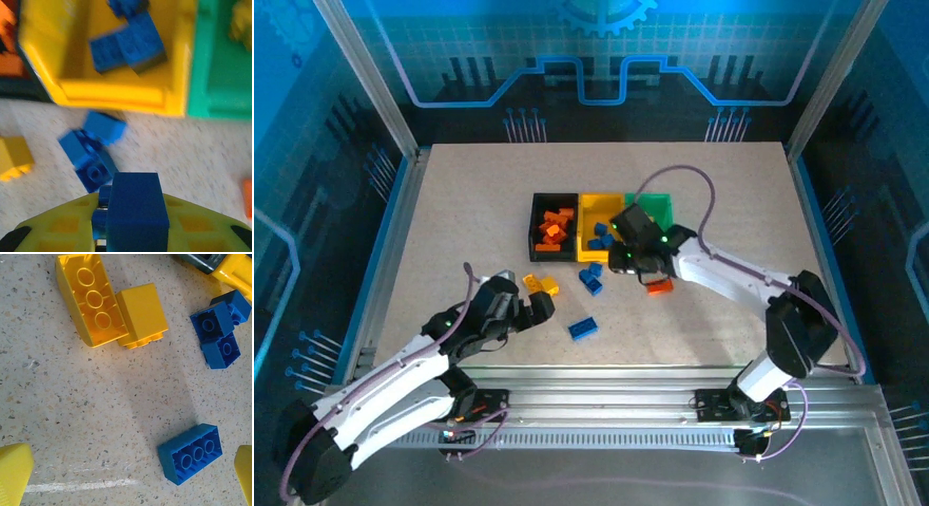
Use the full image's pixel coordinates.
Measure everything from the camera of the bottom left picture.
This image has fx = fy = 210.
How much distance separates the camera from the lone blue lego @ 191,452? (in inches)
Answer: Roughly 7.6 in.
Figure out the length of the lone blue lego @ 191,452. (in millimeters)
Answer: 67 mm or so.
